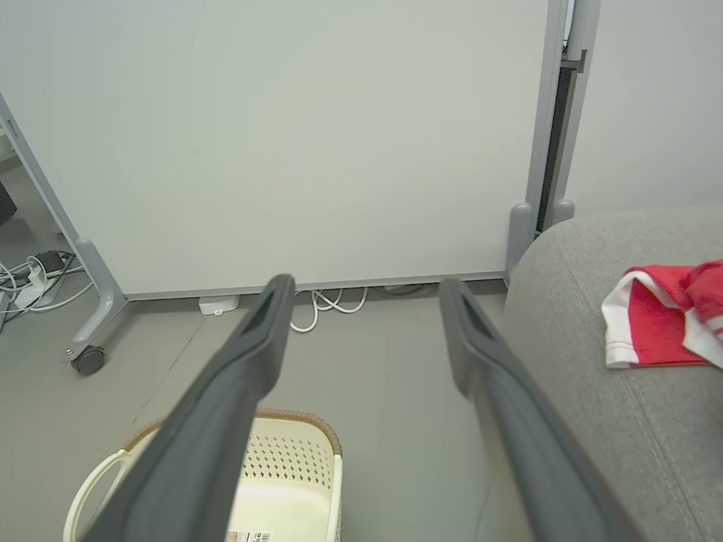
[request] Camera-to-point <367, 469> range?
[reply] Close to 56.5 centimetres.
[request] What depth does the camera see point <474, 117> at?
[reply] Looks like 62.4 centimetres.
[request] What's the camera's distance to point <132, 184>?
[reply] The depth is 73.7 centimetres.
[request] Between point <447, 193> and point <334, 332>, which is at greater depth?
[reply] Point <334, 332>, by depth.
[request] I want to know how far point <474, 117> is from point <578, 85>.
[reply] Looks like 17.1 centimetres.
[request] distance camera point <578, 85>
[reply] The camera is 58.1 centimetres from point <578, 85>.
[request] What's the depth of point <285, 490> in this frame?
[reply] 53.8 centimetres.
